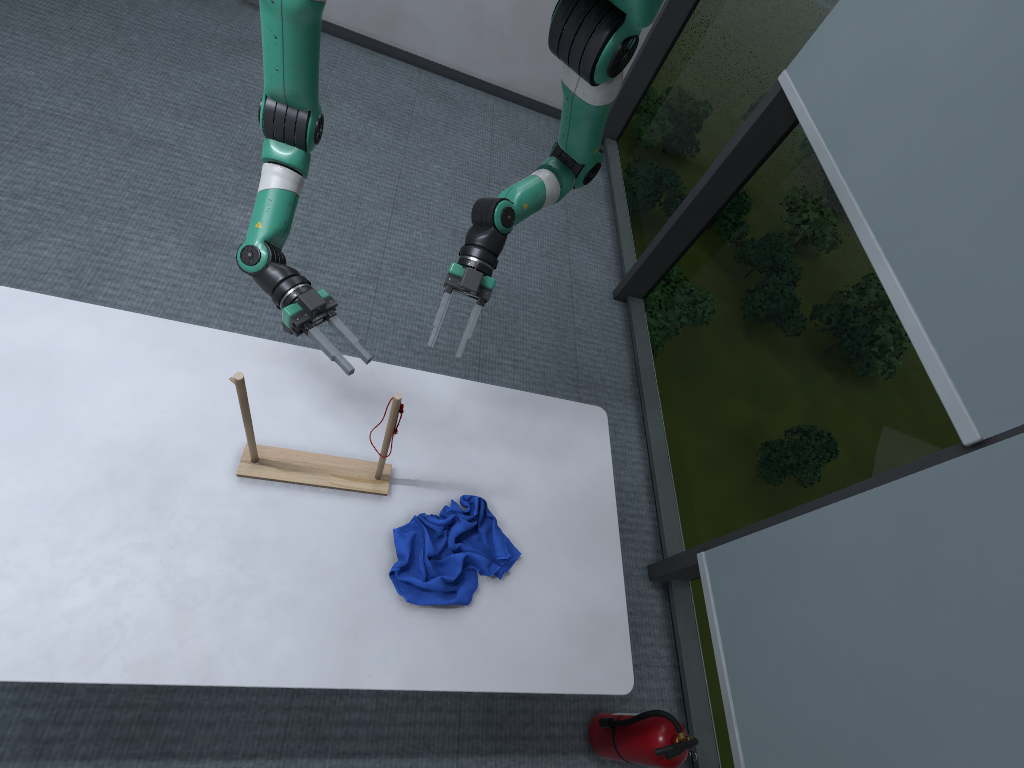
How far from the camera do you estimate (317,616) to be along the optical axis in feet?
3.128

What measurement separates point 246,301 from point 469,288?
1.593 meters

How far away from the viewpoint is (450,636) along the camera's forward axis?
3.329 ft

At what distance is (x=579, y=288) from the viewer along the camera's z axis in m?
2.816

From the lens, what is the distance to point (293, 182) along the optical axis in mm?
864

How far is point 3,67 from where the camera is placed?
87.98 inches

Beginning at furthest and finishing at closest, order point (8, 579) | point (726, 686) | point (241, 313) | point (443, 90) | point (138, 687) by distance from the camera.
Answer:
point (443, 90) > point (241, 313) > point (726, 686) > point (138, 687) > point (8, 579)

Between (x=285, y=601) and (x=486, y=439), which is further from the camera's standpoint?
(x=486, y=439)

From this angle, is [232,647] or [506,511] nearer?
[232,647]

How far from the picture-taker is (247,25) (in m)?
2.970

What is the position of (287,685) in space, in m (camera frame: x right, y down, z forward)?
(-0.389, 0.523, 0.886)

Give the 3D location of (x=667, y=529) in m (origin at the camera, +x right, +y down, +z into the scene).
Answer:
(0.653, 0.611, 2.148)

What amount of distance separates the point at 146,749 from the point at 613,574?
1291mm

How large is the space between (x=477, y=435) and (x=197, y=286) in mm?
1484

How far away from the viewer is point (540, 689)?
3.356ft

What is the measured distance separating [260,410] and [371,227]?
5.352 ft

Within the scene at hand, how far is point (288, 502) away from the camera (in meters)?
1.036

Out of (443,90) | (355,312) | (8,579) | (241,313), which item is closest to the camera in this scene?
(8,579)

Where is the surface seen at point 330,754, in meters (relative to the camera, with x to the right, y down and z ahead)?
(-0.513, 1.048, 1.446)

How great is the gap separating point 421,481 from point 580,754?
1189 millimetres

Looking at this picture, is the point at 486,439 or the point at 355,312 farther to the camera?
the point at 355,312

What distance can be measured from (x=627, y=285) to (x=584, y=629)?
6.640 feet

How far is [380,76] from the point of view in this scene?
317.1 cm
